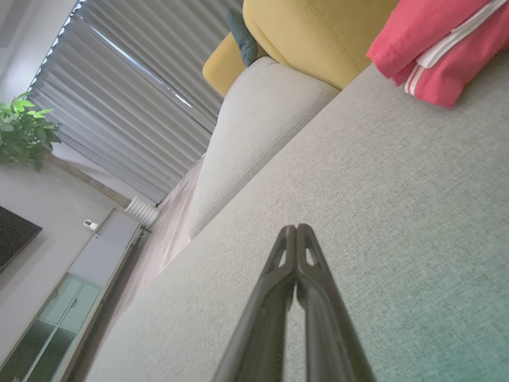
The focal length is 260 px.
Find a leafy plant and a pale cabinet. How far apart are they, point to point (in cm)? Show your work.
Leafy plant: at (14, 130), depth ≈ 256.0 cm
Pale cabinet: at (60, 297), depth ≈ 200.9 cm
Gap in the image plane ≈ 184.2 cm
Depth gap = 256.0 − 200.9 = 55.1 cm
Total distance = √(gap in the image plane² + depth gap²) = √(184.2² + 55.1²) = 192.3 cm
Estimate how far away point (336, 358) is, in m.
0.055
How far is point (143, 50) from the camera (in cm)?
312.5
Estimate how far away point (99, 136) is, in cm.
356.7
